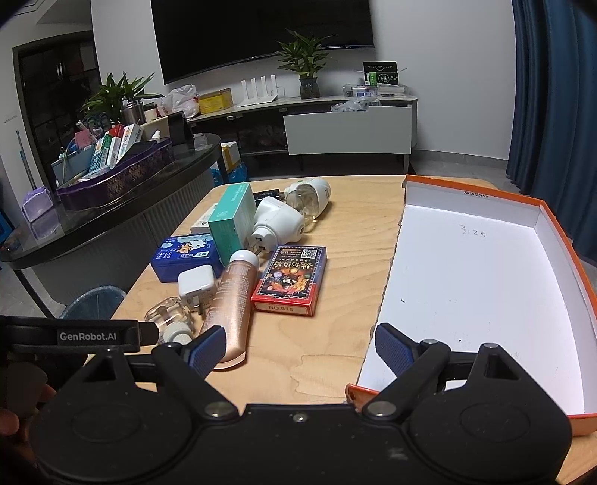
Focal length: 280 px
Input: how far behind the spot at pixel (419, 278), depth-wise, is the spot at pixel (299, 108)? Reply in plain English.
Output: Along the optical axis, the spot at pixel (299, 108) is offset behind the spot at pixel (419, 278) by 99 centimeters.
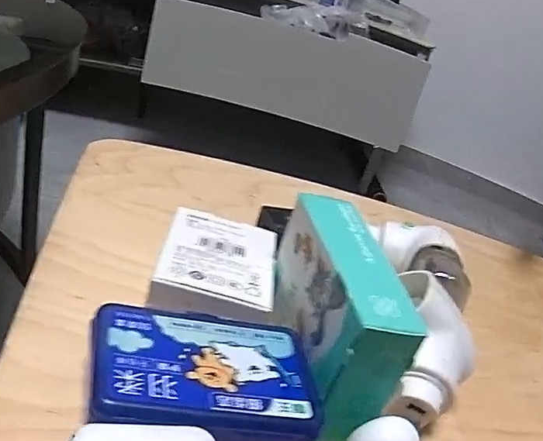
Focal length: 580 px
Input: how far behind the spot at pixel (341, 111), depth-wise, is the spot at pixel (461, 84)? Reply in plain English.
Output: Along the optical axis, the spot at pixel (461, 84) is offset behind the spot at pixel (341, 111) by 44 centimeters.
